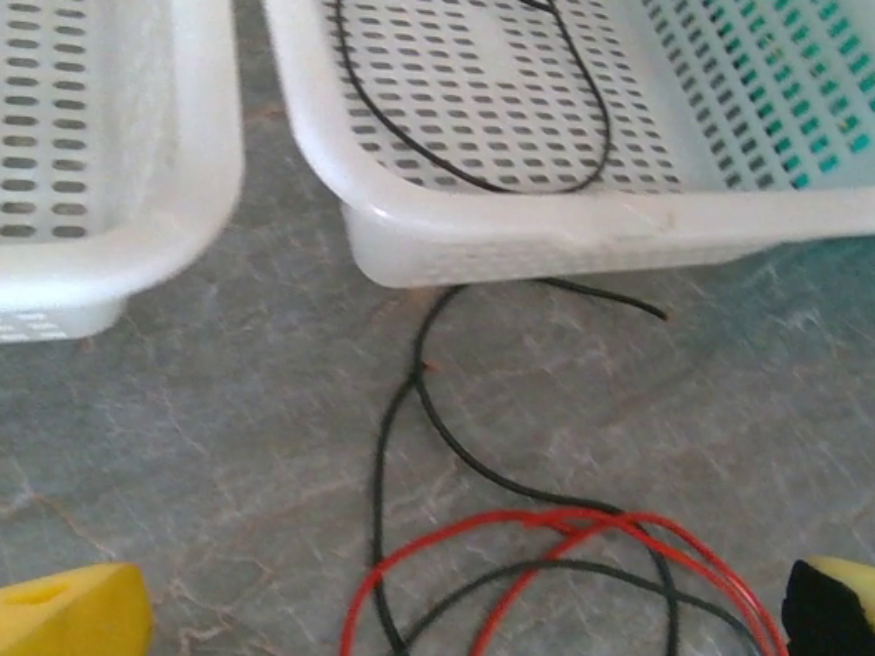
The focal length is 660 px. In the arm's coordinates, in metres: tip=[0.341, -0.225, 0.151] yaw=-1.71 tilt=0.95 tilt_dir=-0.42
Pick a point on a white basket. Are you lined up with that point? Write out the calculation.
White basket: pixel (87, 109)
Where the gripper would land if lowered vertically: (317, 635)
Offset right in the image ≈ -0.106 m
Offset up in the image ≈ 0.185 m
Image right, in the arm's axes = (cos(yaw), sin(yaw)) = (cos(-1.71), sin(-1.71)) = (-0.139, -0.990)
Image up, in the arm's axes = (-sin(yaw), cos(yaw)) = (0.990, -0.139)
Move = offset right × image right + offset up × image up = -0.106 × (-0.139, -0.990) + 0.185 × (0.990, -0.139) = (0.198, 0.079) m
New position = tip + move = (0.341, -0.225) + (0.198, 0.079) = (0.539, -0.146) m
Length of the move = √(0.198² + 0.079²) = 0.213 m
Lined up (within 0.02 m)? 0.213 ≥ 0.02, so no
